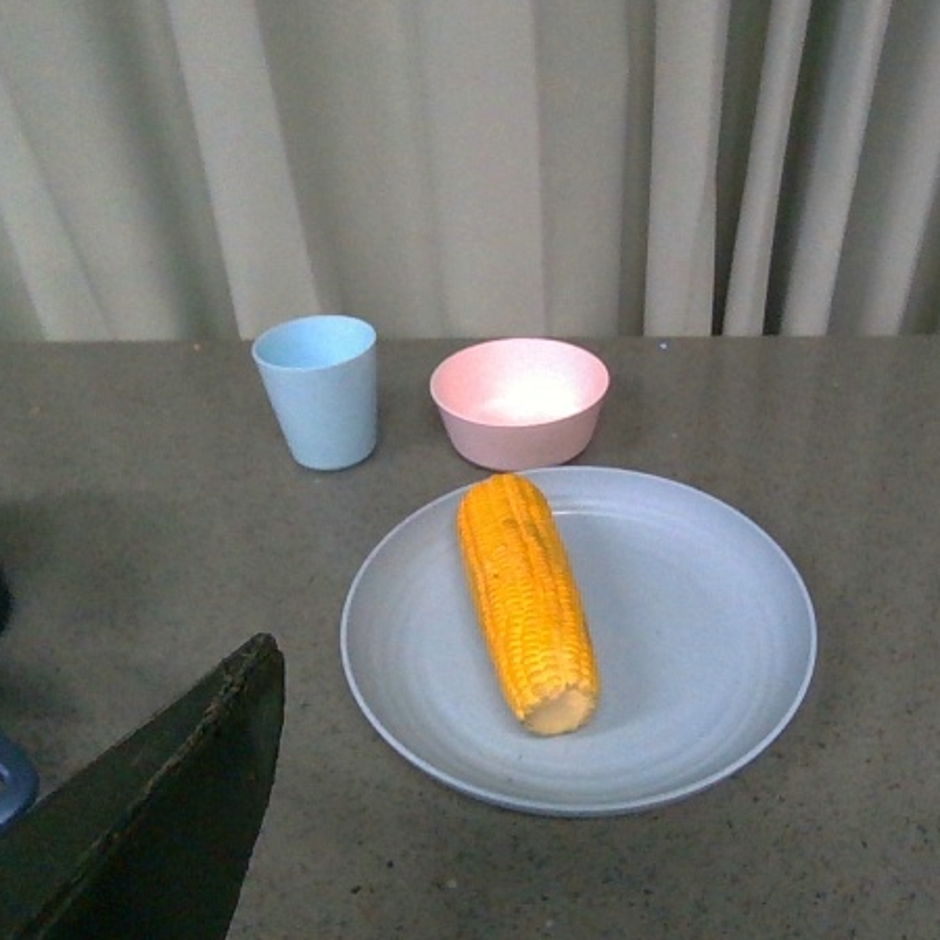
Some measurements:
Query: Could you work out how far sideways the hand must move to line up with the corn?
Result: About 2.5 cm to the left.
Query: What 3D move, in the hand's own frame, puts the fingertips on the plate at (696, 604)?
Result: Using the gripper's own axes, the move from the fingertips to the plate at (696, 604) is 6.3 cm to the right, 20.6 cm down and 26.0 cm forward.
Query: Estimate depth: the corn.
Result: 38.0 cm or so.
